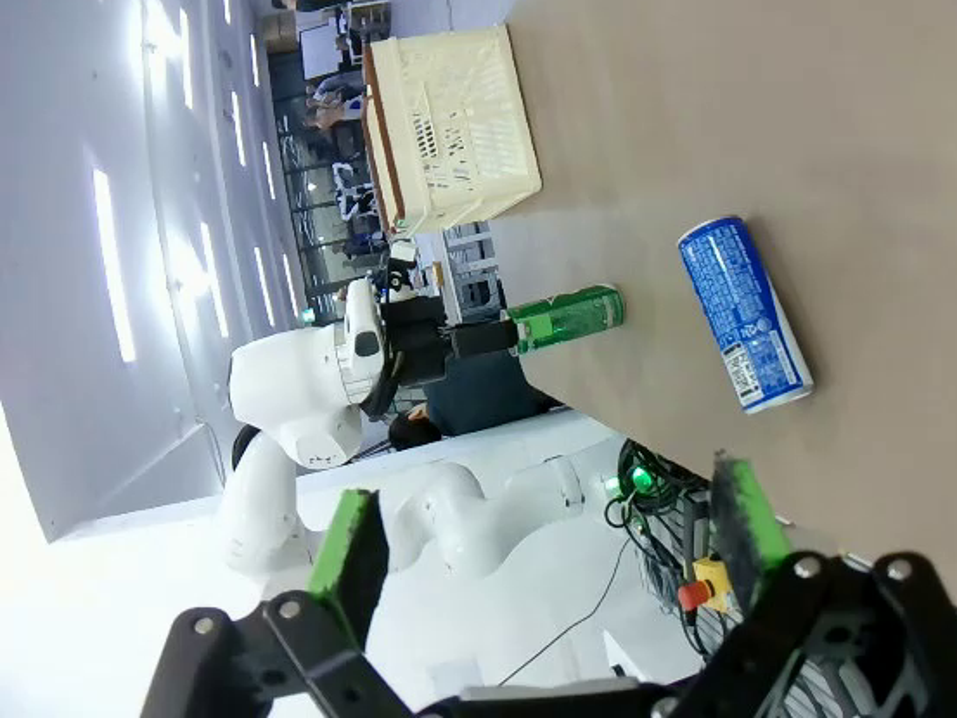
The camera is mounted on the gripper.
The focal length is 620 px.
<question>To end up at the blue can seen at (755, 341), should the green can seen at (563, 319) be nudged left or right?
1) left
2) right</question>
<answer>2</answer>
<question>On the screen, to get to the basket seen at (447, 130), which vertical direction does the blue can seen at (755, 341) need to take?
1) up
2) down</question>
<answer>1</answer>
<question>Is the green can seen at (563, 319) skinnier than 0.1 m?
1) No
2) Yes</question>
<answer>2</answer>
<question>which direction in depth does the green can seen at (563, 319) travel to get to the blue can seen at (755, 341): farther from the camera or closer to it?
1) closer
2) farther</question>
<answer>1</answer>
